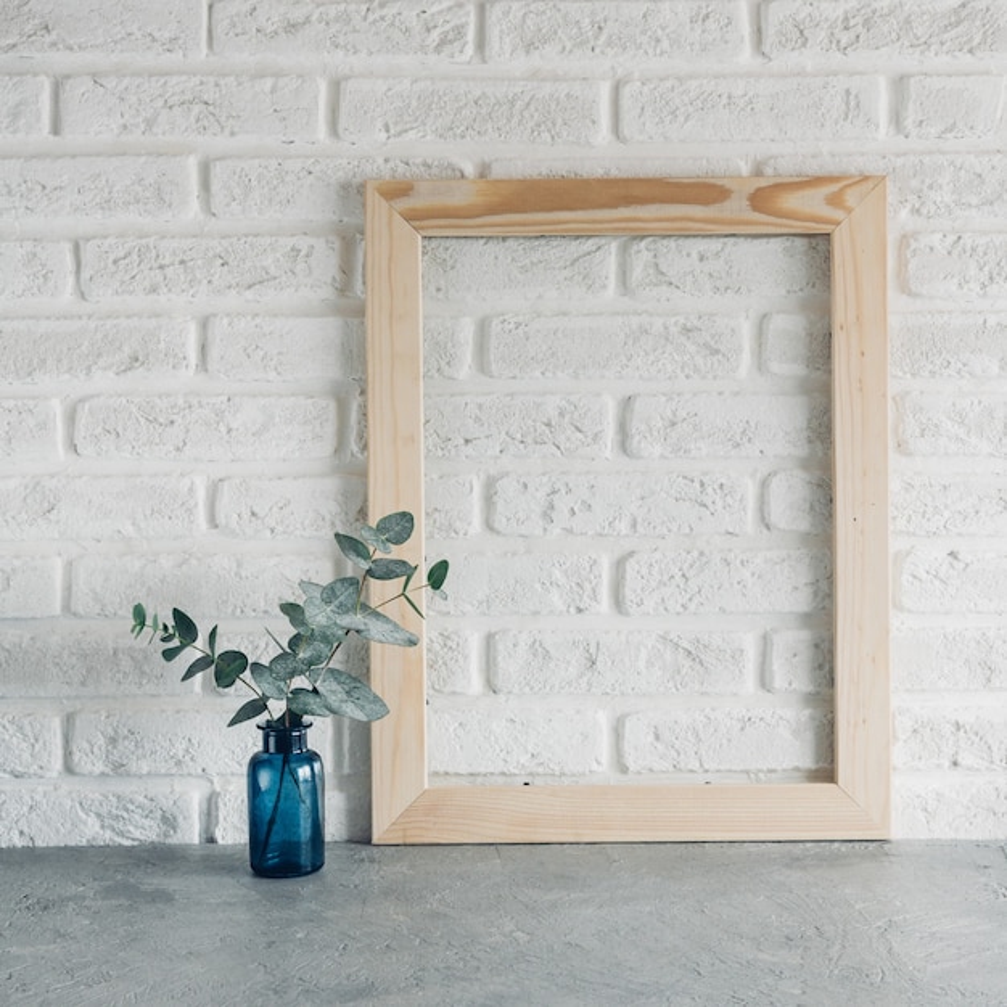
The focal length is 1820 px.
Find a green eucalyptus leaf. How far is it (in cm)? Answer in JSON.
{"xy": [378, 628], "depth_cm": 131.2}
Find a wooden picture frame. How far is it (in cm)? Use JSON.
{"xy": [853, 504], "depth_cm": 140.8}
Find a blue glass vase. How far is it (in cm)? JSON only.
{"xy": [285, 805], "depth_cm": 134.4}
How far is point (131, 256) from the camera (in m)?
1.424
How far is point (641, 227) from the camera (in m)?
1.411
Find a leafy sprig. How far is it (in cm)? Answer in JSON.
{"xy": [312, 636], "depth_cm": 131.3}
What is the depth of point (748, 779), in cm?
142.8
